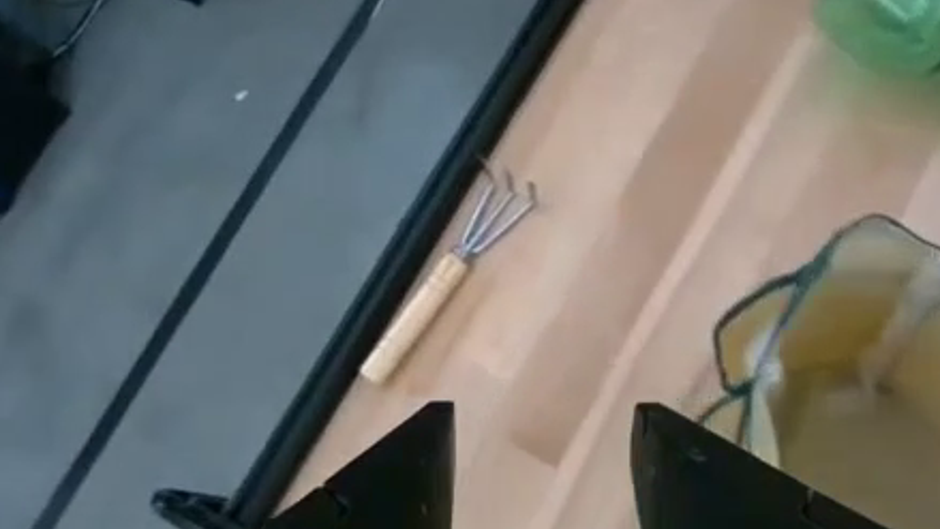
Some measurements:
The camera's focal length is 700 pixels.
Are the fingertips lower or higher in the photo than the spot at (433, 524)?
higher
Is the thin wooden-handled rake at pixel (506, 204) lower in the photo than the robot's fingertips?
no
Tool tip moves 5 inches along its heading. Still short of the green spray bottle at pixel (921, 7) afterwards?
yes
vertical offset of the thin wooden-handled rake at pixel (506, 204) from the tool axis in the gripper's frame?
down 1.3 inches
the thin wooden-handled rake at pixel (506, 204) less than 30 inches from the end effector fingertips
yes
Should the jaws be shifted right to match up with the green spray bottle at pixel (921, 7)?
yes
